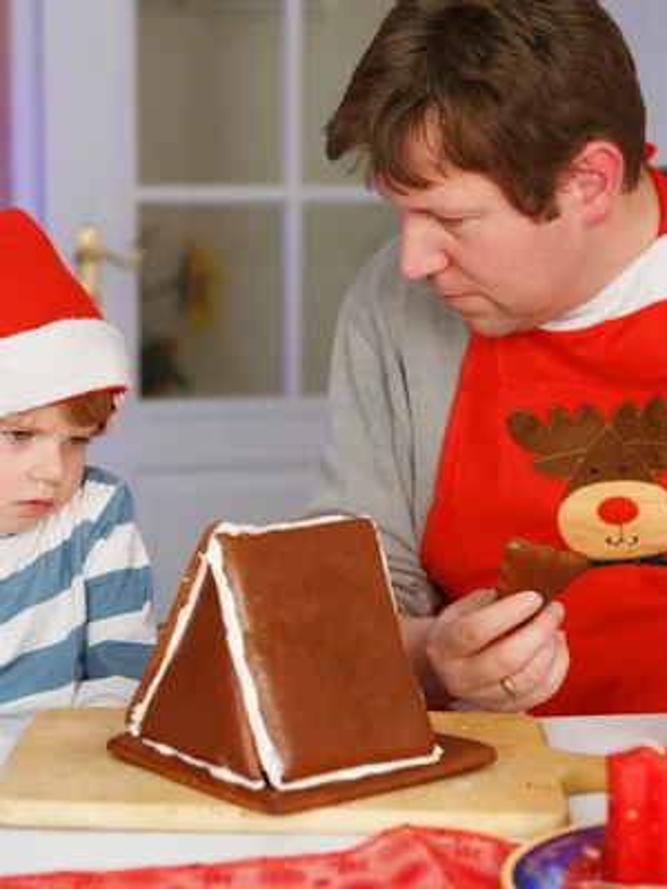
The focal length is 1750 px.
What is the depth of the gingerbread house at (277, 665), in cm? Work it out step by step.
Edge pixels: (108, 749), (493, 749)
Physical span ≈ 26.2 cm
Span in the image = 493 − 108 = 385 px
Depth = focal length × physical span / span in the image = 1750 × 26.2 / 385 = 119.1 cm
